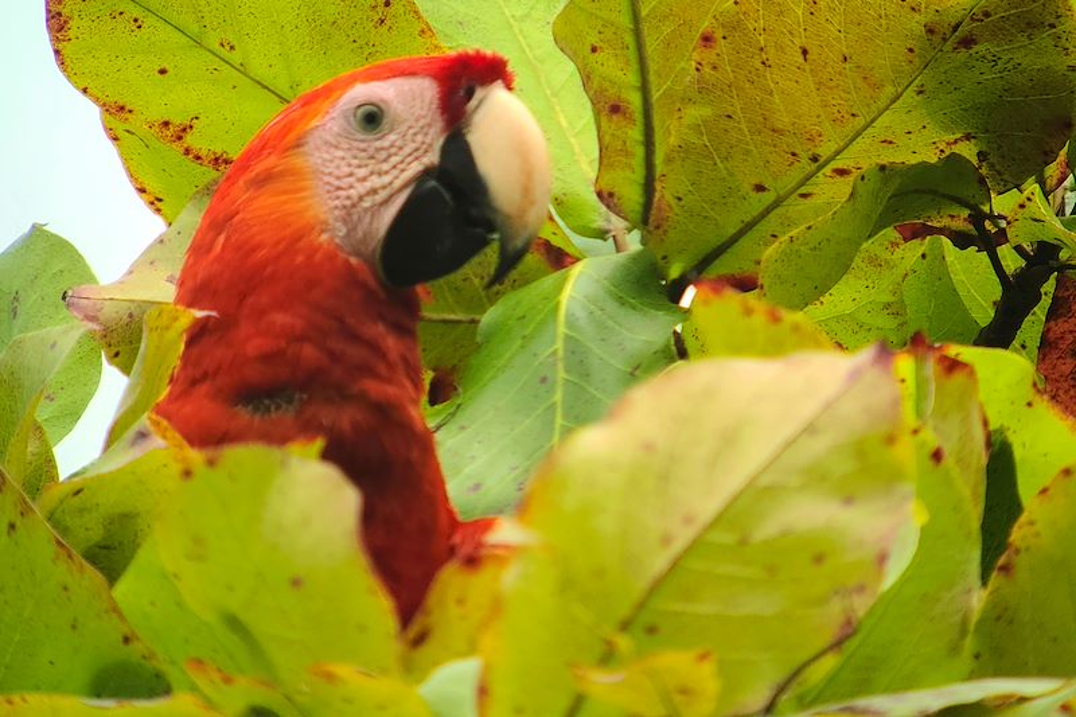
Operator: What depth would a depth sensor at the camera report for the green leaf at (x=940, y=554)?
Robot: 29.7 in
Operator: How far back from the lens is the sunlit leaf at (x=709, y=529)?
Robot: 26.2 in
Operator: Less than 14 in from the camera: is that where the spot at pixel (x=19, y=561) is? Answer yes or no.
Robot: No
